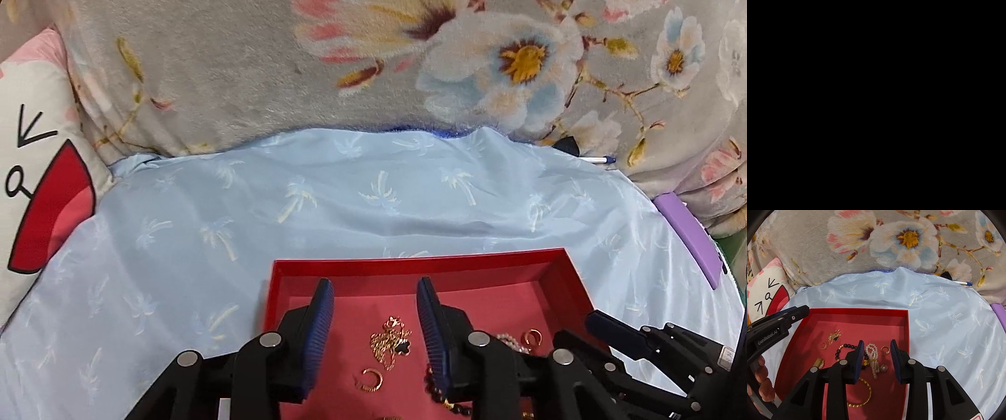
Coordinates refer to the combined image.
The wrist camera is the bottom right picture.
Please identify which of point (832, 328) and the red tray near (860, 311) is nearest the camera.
the red tray near (860, 311)
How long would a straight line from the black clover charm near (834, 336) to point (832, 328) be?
about 1 inch
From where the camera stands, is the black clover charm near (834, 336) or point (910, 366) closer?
point (910, 366)
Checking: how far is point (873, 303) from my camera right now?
about 10 inches
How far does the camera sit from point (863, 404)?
about 4 inches
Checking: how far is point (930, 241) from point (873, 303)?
about 10 inches
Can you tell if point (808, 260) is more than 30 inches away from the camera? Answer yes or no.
no
